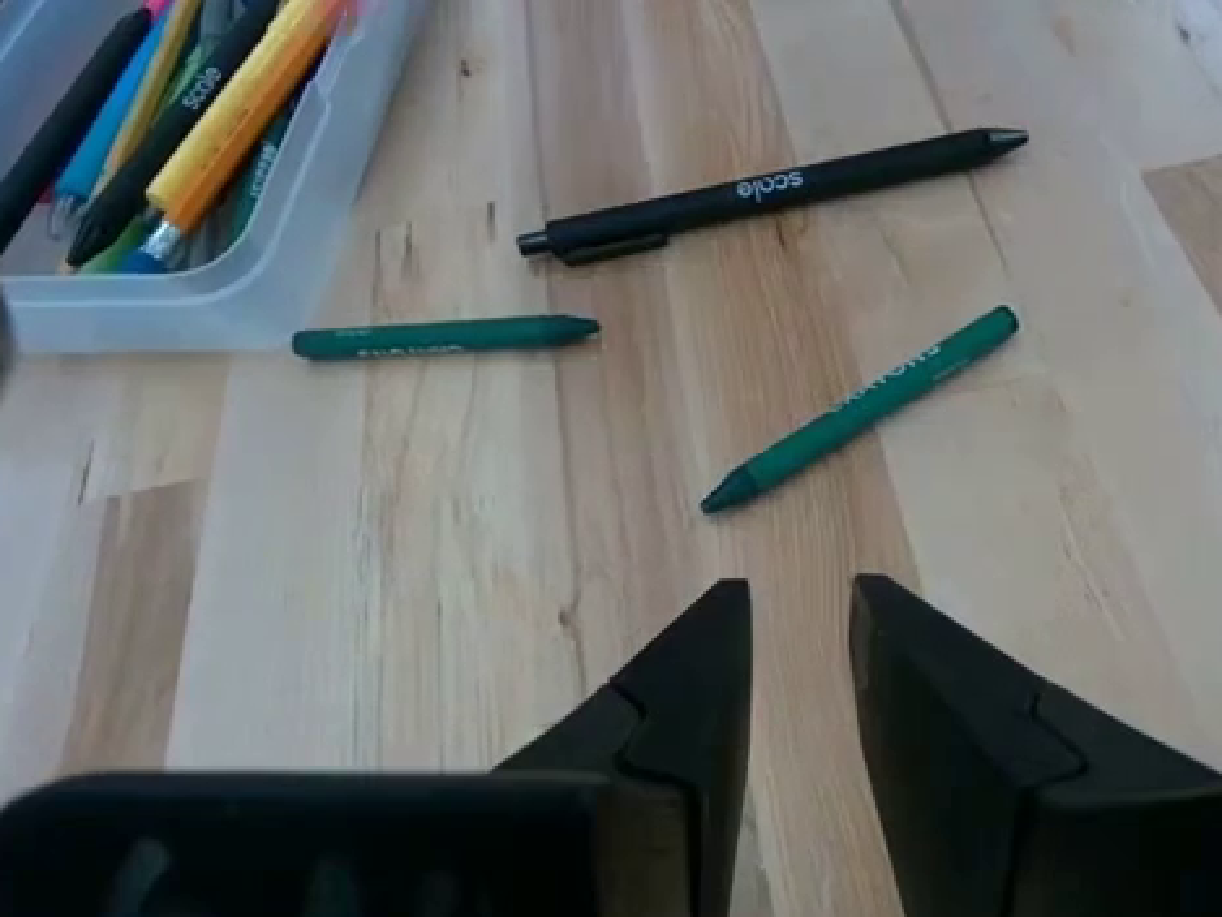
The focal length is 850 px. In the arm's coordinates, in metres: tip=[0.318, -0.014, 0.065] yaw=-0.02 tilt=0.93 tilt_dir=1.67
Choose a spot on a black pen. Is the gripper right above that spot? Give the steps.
Black pen: at (772, 194)
Going straight down, the gripper lands at: (834, 755)
Offset right in the image: about -0.007 m
Offset up in the image: about 0.149 m
Image right, in the arm's axes = (cos(yaw), sin(yaw)) = (cos(-0.02), sin(-0.02)) = (1.000, -0.020)
Image up, in the arm's axes = (-sin(yaw), cos(yaw)) = (0.020, 1.000)
Move = offset right * image right + offset up * image up = -0.007 * (1.000, -0.020) + 0.149 * (0.020, 1.000) = (-0.004, 0.149) m
Target = tip + move = (0.318, -0.014) + (-0.004, 0.149) = (0.314, 0.135) m
Distance to move = sqrt((-0.004)^2 + 0.149^2) = 0.149 m
Lined up (within 0.02 m)? 0.149 >= 0.02, so no
